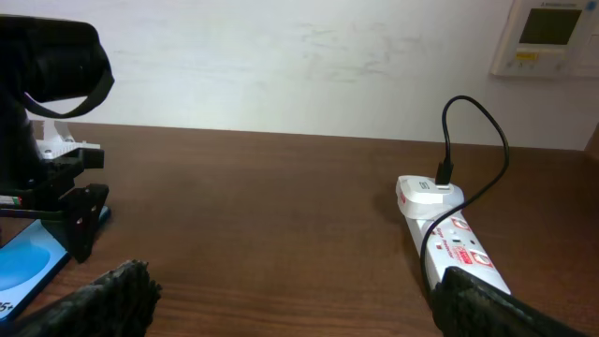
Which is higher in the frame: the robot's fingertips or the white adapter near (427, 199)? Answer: the white adapter near (427, 199)
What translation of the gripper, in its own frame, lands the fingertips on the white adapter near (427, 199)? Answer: right 14.7 centimetres / down 10.5 centimetres / forward 22.7 centimetres
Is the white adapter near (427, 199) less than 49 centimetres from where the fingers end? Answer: yep
